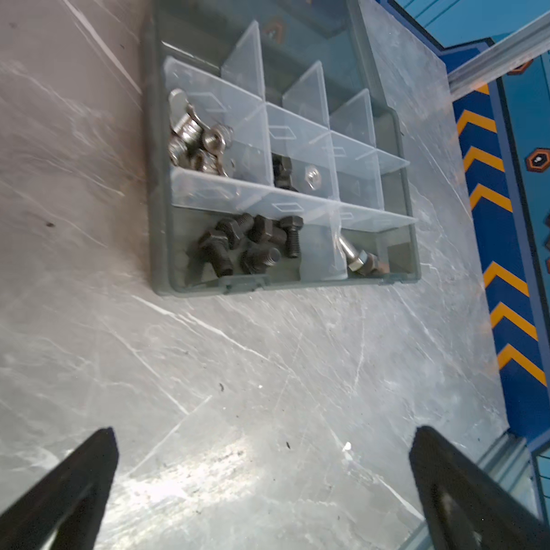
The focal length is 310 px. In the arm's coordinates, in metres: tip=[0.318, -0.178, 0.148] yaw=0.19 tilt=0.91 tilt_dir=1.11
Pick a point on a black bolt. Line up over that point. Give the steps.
Black bolt: pixel (214, 239)
Where the gripper would land: (131, 391)
Offset right in the picture ≈ 0.042 m
Offset up in the picture ≈ 0.098 m
Picture right, in the arm's axes = (cos(yaw), sin(yaw)) = (cos(0.19), sin(0.19)) = (0.982, 0.189)
Picture up, in the arm's axes = (-sin(yaw), cos(yaw)) = (-0.189, 0.982)
Move = offset right × picture right + offset up × picture up = 0.042 × (0.982, 0.189) + 0.098 × (-0.189, 0.982) = (0.023, 0.104) m
Target = tip + move = (0.318, -0.178) + (0.023, 0.104) = (0.341, -0.074) m
Distance to move = √(0.023² + 0.104²) = 0.107 m
Lined up before moving (within 0.02 m)? 0.107 ≥ 0.02, so no
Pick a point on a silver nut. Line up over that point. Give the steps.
Silver nut: pixel (311, 174)
Where the gripper would land: (131, 391)
Offset right in the picture ≈ 0.133 m
Offset up in the picture ≈ 0.170 m
Picture right, in the arm's axes = (cos(yaw), sin(yaw)) = (cos(0.19), sin(0.19)) = (0.982, 0.189)
Picture up, in the arm's axes = (-sin(yaw), cos(yaw)) = (-0.189, 0.982)
Move = offset right × picture right + offset up × picture up = 0.133 × (0.982, 0.189) + 0.170 × (-0.189, 0.982) = (0.098, 0.192) m
Target = tip + move = (0.318, -0.178) + (0.098, 0.192) = (0.416, 0.014) m
Distance to move = √(0.098² + 0.192²) = 0.216 m
Lined up before moving (within 0.02 m)? 0.216 ≥ 0.02, so no
